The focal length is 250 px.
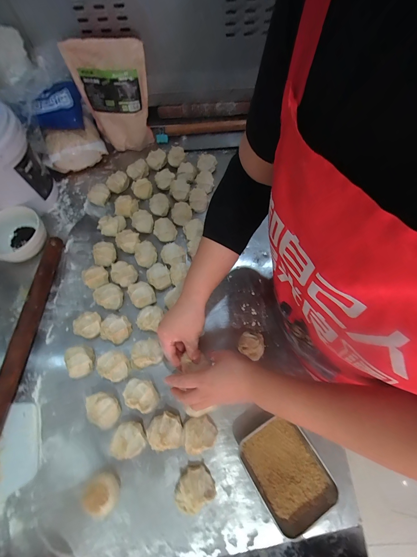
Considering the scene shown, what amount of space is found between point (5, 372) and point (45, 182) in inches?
17.98

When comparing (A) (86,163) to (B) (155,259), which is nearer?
(B) (155,259)

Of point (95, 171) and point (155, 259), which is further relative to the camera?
point (95, 171)

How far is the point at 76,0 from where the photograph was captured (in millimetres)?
566

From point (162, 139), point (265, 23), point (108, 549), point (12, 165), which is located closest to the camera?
point (108, 549)

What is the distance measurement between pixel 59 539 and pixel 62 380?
236mm

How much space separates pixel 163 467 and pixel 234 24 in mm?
975

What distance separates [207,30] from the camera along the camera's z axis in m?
0.729

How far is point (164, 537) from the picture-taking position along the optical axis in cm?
38.2

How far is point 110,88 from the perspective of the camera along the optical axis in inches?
24.73

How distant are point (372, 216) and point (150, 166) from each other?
2.280 feet

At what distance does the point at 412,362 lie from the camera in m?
0.175

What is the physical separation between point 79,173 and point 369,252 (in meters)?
0.797

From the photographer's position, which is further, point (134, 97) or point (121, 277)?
point (134, 97)

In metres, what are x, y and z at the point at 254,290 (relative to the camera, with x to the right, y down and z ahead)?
(0.101, 0.026, 0.548)

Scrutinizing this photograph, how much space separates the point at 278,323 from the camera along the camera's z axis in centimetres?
50.8

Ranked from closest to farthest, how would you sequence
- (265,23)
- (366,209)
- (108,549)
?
(366,209), (108,549), (265,23)

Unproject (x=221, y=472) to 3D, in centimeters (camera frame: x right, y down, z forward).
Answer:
(2.1, 32.3, 41.4)

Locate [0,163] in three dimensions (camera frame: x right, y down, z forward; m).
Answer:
(-0.427, -0.237, 0.510)

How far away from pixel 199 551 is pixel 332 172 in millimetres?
531

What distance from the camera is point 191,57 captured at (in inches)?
29.72

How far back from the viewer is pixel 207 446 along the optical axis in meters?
0.399

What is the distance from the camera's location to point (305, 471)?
0.390 m
